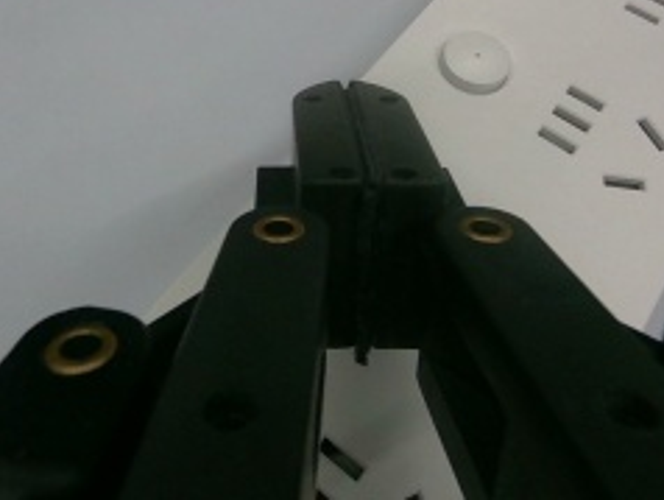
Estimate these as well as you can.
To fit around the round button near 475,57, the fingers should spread 1.4cm.
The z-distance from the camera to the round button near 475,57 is 12.4cm.
